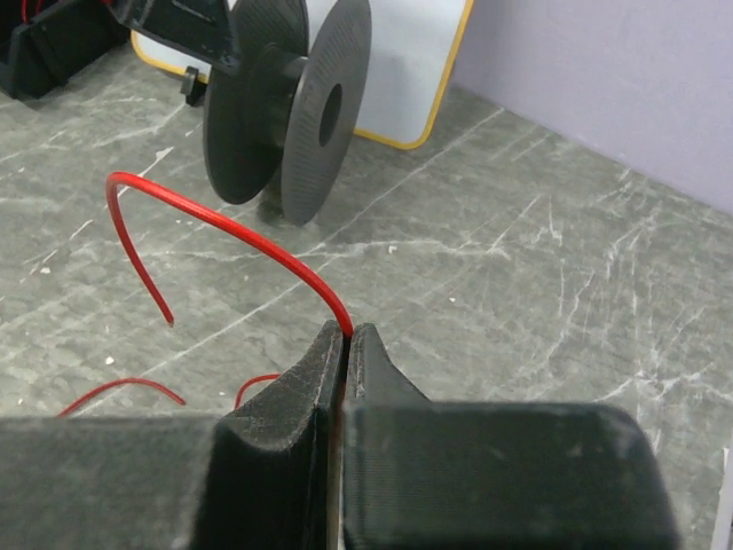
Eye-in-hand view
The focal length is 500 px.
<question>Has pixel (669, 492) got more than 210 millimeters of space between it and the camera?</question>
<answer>yep</answer>
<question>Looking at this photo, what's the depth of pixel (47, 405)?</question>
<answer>390 millimeters</answer>
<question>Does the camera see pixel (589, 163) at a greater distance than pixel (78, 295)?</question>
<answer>yep</answer>
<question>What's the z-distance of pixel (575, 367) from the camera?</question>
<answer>442 millimeters</answer>
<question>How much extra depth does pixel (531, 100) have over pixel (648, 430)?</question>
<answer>164 millimeters</answer>
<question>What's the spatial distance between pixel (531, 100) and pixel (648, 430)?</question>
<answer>379 millimeters</answer>
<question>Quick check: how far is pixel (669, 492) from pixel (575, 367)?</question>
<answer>119 millimeters</answer>
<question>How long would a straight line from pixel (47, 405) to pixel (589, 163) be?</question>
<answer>586 millimeters</answer>
